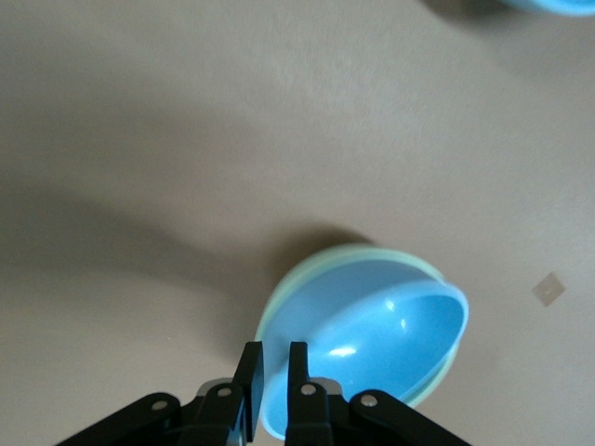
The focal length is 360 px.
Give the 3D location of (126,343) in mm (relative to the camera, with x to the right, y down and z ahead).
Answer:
(-124, 83, 256)

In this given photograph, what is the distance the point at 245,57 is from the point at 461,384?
0.33 metres

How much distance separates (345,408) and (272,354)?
6.3cm

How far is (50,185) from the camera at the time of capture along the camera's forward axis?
210 millimetres

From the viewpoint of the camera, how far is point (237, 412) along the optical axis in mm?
108

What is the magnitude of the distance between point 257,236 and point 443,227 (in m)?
0.14

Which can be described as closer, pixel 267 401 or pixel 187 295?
pixel 267 401

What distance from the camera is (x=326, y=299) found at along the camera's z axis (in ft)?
0.62

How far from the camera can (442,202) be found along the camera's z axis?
26.4cm

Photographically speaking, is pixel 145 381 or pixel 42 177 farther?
pixel 145 381

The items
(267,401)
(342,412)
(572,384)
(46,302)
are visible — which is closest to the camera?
(342,412)

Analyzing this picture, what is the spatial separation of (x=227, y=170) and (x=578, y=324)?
0.35 meters

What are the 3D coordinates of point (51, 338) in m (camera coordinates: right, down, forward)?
(-0.170, 0.076, 0.244)

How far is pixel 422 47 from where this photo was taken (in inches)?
8.74

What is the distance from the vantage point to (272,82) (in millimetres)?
213

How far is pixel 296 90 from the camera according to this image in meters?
0.22

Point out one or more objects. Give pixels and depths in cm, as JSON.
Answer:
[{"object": "green bowl", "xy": [280, 311], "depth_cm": 19.9}, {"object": "blue bowl", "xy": [372, 339], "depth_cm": 25.4}]

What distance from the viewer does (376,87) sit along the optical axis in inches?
8.88
